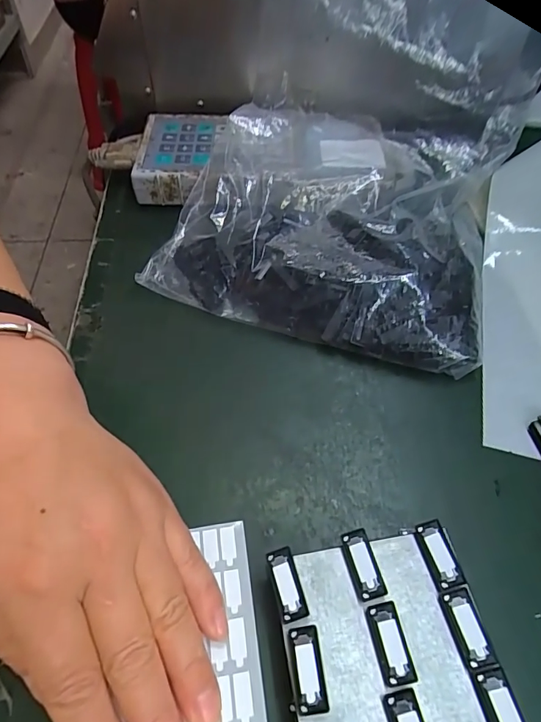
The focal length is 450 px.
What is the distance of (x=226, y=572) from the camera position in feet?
0.671

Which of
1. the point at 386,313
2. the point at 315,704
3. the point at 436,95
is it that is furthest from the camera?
the point at 436,95

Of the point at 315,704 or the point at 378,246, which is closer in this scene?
the point at 315,704

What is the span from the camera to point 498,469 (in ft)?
0.773

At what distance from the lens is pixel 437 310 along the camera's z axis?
264mm

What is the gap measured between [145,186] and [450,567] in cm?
32.1

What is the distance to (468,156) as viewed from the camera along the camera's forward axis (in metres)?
0.357

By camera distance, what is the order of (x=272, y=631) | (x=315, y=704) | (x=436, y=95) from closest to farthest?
(x=315, y=704)
(x=272, y=631)
(x=436, y=95)

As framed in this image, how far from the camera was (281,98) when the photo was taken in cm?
37.7

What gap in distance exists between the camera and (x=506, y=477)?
0.233 m

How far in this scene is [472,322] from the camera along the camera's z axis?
0.882 feet

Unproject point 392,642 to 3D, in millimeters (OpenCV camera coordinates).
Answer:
(47, 107, 170)

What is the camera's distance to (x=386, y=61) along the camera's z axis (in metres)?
0.347

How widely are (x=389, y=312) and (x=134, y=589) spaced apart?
19.3 centimetres

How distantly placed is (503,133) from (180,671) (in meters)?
0.408

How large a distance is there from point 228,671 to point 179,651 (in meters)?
0.027

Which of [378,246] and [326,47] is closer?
[378,246]

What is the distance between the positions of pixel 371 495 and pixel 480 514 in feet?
0.177

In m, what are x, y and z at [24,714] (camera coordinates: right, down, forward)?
(-0.095, 0.137, 0.174)

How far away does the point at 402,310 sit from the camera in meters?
0.263

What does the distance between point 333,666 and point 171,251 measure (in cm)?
26.3

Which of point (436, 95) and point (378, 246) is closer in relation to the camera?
point (378, 246)

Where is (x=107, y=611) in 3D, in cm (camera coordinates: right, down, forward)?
(-5.8, 8.9, 15.9)
